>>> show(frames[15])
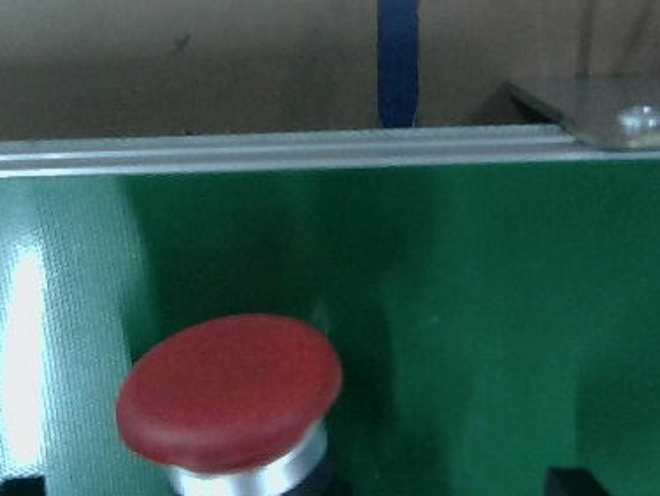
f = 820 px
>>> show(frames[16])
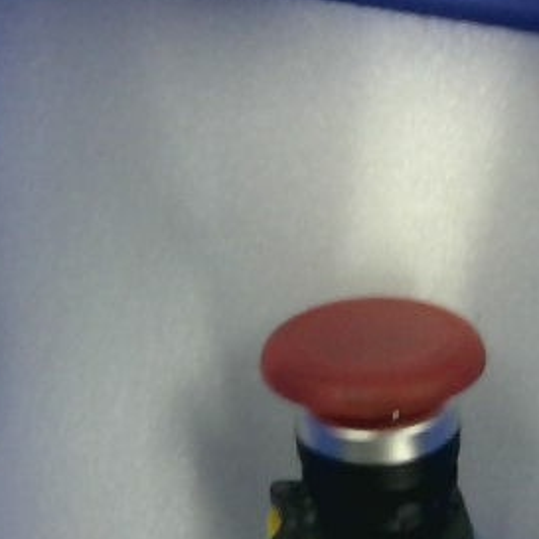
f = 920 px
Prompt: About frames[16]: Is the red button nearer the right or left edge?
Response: right

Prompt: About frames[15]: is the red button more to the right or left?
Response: left

